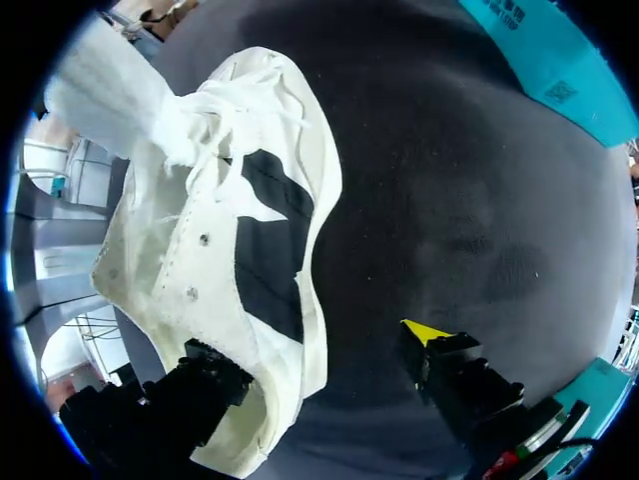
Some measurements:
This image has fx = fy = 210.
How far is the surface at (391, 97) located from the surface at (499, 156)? 106 mm
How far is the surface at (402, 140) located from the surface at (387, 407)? 229 mm
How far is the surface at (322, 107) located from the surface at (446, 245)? 145 mm
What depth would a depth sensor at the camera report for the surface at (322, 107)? 145 mm
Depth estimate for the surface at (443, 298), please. 139 mm
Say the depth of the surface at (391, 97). 137 mm
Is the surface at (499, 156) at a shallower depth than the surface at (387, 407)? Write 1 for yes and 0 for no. 1
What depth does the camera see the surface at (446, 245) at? 138 mm
